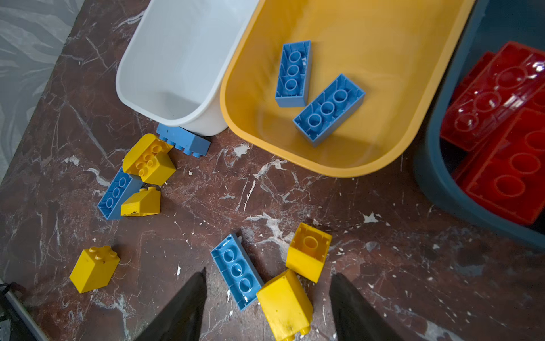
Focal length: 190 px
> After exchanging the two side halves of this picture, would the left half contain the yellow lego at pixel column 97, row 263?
no
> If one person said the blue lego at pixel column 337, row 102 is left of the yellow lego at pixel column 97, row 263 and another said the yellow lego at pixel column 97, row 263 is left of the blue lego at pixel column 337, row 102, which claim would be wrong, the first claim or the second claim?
the first claim
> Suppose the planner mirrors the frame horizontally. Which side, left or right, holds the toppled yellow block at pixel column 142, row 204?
right
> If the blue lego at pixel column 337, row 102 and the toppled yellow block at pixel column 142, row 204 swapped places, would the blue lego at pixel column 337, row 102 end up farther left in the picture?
yes
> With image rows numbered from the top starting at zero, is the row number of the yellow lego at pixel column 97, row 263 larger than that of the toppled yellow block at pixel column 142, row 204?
yes
